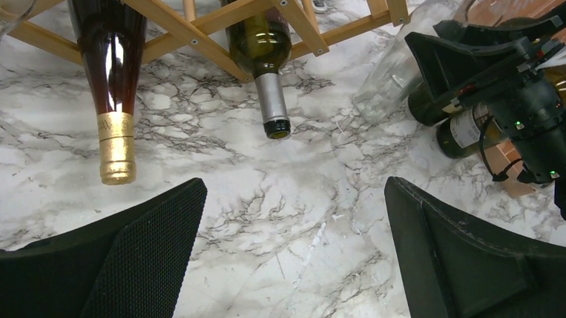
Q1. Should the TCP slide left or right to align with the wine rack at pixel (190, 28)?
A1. left

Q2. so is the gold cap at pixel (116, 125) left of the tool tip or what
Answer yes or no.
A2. Yes

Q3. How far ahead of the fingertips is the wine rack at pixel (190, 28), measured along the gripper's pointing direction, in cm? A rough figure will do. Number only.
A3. 21

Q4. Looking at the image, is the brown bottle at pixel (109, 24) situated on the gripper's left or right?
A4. left

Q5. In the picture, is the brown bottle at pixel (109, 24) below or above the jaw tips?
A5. Above

